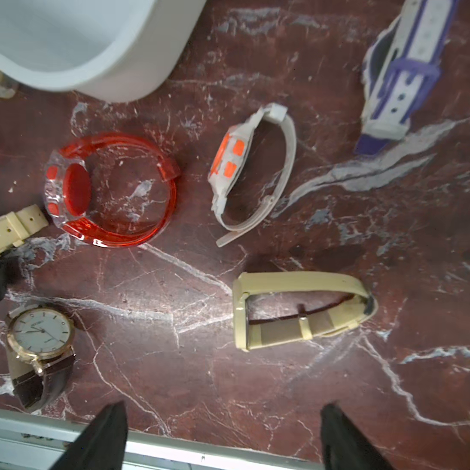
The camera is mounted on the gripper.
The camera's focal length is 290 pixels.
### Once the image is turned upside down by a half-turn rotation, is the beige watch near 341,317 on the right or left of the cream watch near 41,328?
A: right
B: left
B: left

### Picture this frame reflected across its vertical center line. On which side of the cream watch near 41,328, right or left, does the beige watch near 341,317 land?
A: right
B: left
B: left

